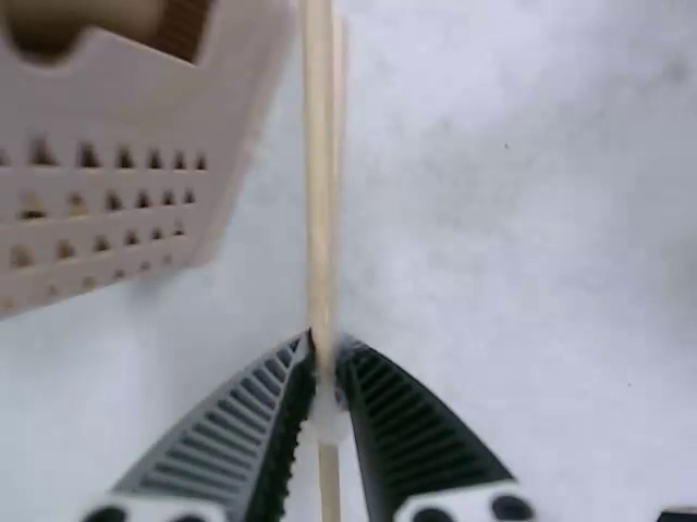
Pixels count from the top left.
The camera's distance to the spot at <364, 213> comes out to twenty-three centimetres.
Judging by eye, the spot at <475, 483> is eight centimetres from the camera.
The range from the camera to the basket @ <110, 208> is sixteen centimetres.
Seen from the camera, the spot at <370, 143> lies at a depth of twenty-two centimetres.
